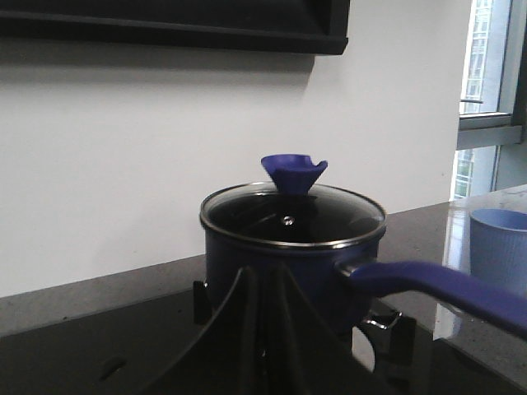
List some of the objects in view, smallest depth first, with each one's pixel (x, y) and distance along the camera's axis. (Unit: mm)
dark blue cooking pot: [328, 238], 307 mm
blue plastic cup: [498, 237], 481 mm
black range hood: [301, 26], 570 mm

